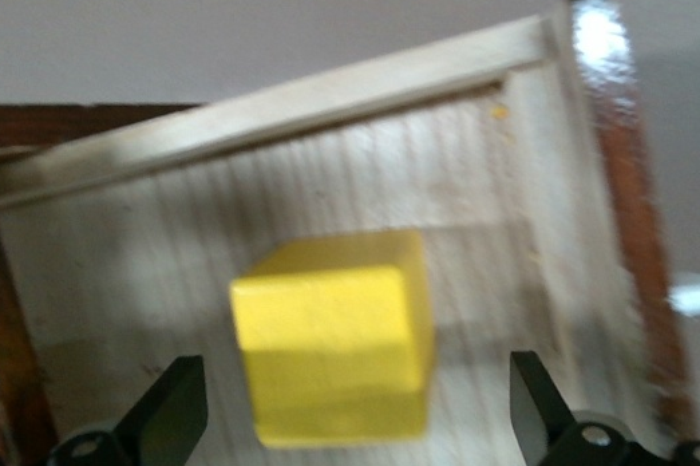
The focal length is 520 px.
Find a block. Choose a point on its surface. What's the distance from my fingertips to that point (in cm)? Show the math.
Where the fingertips would meet: pixel (358, 363), depth ≈ 16.4 cm
Block: pixel (337, 334), depth ≈ 13.3 cm
Ahead = object depth - fingertip depth = 13.3 - 16.4 = -3.1 cm
Right of the fingertips ≈ -0.3 cm
Down from the fingertips ≈ -1.9 cm
Total distance = √(ahead² + right² + down²) = √((-3.1)² + (-0.3)² + (-1.9)²) = 3.6 cm
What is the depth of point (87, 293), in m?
0.18
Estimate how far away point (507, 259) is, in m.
0.17
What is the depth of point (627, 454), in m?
0.10
